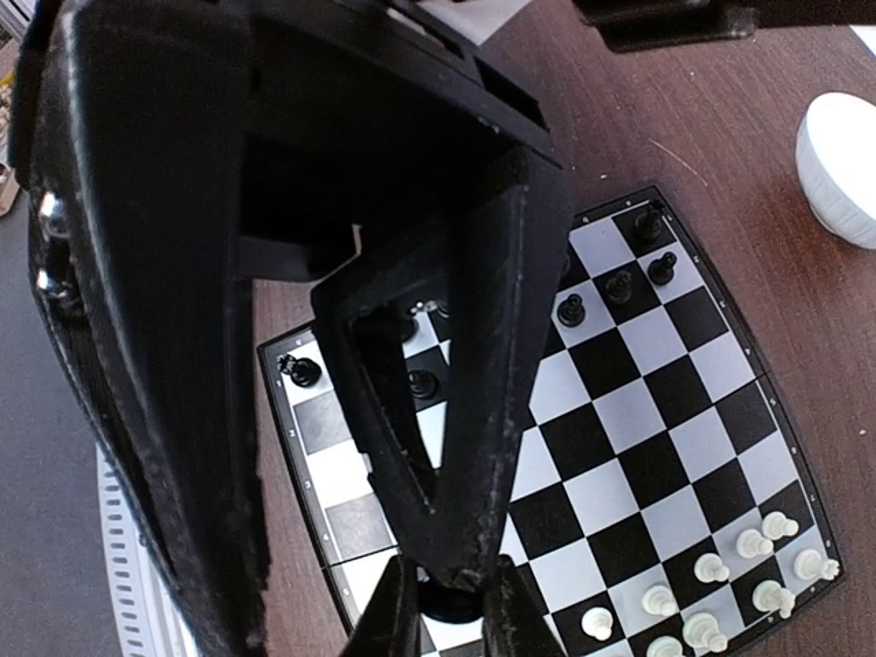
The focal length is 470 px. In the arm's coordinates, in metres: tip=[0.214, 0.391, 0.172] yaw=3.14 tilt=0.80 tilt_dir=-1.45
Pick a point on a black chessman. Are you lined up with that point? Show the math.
Black chessman: pixel (452, 600)
Where the gripper would land if lowered vertically: (452, 573)
Offset right in the image ≈ 0.001 m
Offset up in the image ≈ -0.004 m
Image right, in the arm's axes = (cos(yaw), sin(yaw)) = (cos(3.14), sin(3.14)) = (-1.000, 0.002)
Image up, in the arm's axes = (-sin(yaw), cos(yaw)) = (-0.002, -1.000)
Move = offset right × image right + offset up × image up = 0.001 × (-1.000, 0.002) + (-0.004) × (-0.002, -1.000) = (-0.001, 0.004) m
Goal = tip + move = (0.214, 0.391) + (-0.001, 0.004) = (0.213, 0.395) m
Distance to move = √((-0.001)² + 0.004²) = 0.004 m
Lined up (within 0.02 m)? 0.004 < 0.02, so yes
